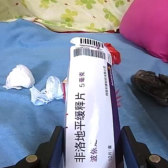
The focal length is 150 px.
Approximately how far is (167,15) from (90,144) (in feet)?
1.82

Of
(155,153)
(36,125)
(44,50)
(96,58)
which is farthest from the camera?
(44,50)

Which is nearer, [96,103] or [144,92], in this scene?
[96,103]

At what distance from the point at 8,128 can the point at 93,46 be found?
0.645ft

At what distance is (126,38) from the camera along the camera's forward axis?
2.245ft

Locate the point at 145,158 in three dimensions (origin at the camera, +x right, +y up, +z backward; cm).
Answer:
(3.4, -4.1, -7.2)

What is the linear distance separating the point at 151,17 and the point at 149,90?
37.5 centimetres

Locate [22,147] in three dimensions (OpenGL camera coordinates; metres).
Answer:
(-0.094, -0.094, -0.203)

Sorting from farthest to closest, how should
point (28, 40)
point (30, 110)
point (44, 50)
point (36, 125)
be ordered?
point (28, 40), point (44, 50), point (30, 110), point (36, 125)

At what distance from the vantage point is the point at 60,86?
0.28 metres

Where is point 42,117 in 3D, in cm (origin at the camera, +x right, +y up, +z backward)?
(-7.6, -5.9, -26.3)

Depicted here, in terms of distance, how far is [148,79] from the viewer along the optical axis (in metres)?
0.29

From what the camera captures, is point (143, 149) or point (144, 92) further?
point (144, 92)

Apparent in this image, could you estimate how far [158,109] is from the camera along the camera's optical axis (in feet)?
0.93

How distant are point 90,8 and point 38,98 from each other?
0.79m

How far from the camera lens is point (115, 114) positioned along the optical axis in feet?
0.38

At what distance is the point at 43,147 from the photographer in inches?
3.48

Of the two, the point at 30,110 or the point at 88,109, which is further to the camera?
the point at 30,110

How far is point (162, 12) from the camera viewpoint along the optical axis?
473 mm

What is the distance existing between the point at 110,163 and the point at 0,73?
389mm

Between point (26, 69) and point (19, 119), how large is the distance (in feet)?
0.42

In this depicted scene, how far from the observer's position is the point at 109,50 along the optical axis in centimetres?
38.9

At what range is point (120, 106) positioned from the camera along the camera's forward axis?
287 mm
